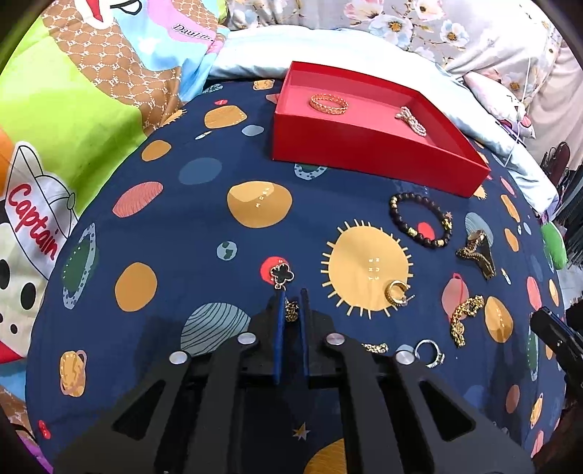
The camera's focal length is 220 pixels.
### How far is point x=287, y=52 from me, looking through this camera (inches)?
Roughly 14.6 inches.

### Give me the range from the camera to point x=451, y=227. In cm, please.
Approximately 17.7 centimeters.

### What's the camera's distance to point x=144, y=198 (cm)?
Roughly 15.9 centimeters from the viewpoint.

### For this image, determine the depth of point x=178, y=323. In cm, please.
Point x=178, y=323 sits about 11.2 centimeters away.

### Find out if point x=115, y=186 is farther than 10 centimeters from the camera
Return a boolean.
True

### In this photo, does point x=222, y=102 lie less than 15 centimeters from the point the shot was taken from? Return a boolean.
False

